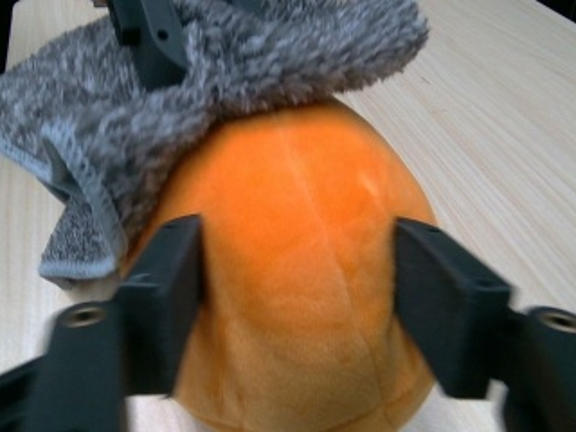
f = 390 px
What's the depth of the spot at (65, 296) in this frame?
approximately 18.6 cm
How far off is the spot at (89, 146) from whoever took this picture?
approximately 9.3 cm
How far back from the lens is the spot at (4, 332)?
approximately 17.1 cm
what's the gap in depth from the spot at (312, 294) to the spot at (519, 81)
approximately 29.6 cm
Compute the depth of the spot at (555, 315) in camera coordinates.
approximately 7.1 cm
In the actual world, the spot at (519, 81) is how far from the spot at (555, 315)?
approximately 37.8 cm
What is the distance between the spot at (506, 90) and the spot at (312, 294), measured point to point?
approximately 36.4 cm
How far is the spot at (506, 90) from me, looking through this camera?
approximately 36.5 cm
